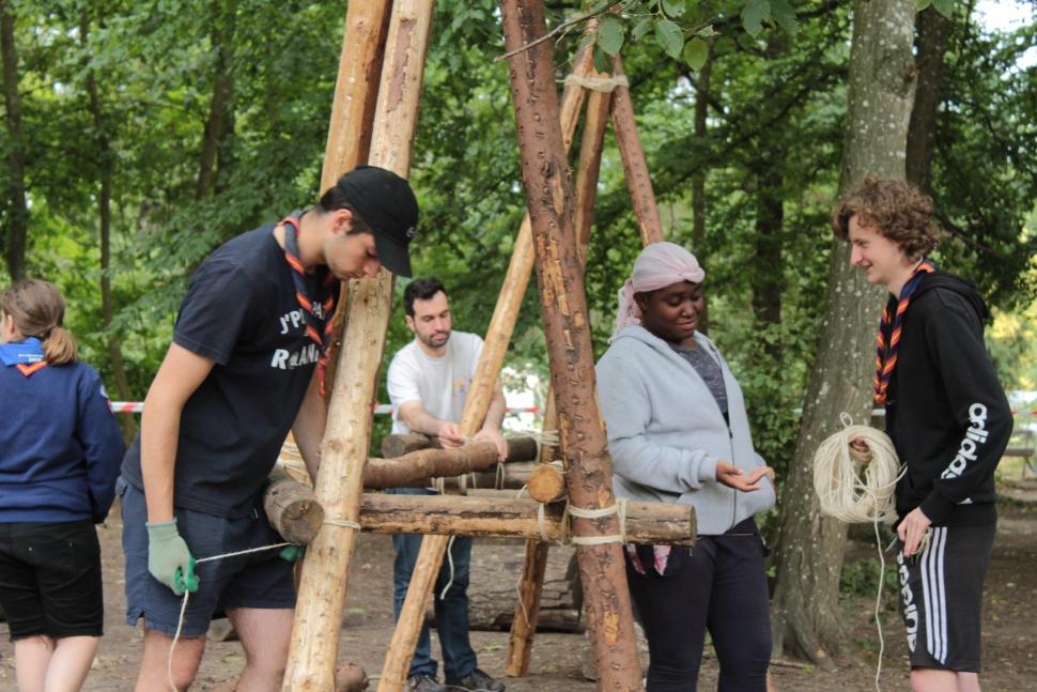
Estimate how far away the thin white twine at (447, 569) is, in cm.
570.1
